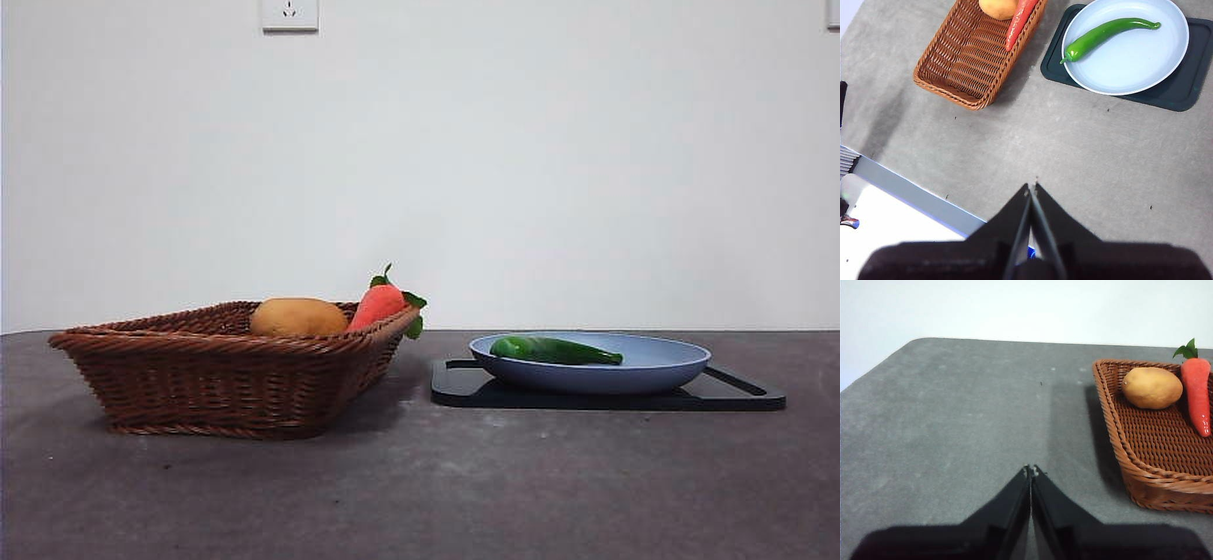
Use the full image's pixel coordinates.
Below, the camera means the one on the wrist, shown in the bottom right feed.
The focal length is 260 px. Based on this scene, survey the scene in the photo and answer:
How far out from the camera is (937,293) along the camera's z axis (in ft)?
2.156

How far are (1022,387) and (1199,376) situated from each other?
27.9cm

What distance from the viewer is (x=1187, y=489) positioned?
217 millimetres

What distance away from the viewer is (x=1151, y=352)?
2.266 ft

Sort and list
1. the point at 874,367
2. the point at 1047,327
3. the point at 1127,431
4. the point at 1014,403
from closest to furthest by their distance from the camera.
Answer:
the point at 1127,431 < the point at 1014,403 < the point at 874,367 < the point at 1047,327

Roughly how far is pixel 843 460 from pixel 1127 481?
1.023 feet

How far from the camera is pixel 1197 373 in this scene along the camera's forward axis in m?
0.397

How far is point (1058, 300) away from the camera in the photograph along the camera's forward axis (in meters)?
0.664

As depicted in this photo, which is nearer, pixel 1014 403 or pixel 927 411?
pixel 927 411

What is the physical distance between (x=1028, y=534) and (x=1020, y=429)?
0.528 feet

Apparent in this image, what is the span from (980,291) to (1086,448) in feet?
1.682

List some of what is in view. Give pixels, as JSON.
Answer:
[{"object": "wicker basket", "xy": [1131, 449]}]

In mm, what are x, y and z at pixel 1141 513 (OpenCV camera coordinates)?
(108, 91, 258)

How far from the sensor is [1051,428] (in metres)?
0.372

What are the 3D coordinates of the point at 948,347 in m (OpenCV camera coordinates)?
(-0.204, -0.180, 0.659)

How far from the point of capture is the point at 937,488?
0.271 metres

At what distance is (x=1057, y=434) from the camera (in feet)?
1.184

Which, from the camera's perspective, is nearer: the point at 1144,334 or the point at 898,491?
the point at 898,491
